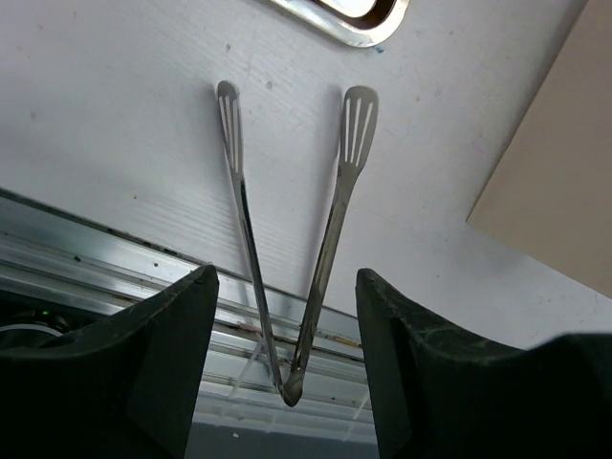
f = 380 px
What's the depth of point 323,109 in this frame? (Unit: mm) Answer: 274 millimetres
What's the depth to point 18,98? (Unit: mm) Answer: 206 millimetres
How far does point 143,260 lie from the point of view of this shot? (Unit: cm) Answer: 26.8 centimetres
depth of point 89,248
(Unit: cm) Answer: 25.1 centimetres
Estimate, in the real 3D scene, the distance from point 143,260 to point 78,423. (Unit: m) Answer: 0.218 metres
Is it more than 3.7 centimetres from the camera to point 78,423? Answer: yes
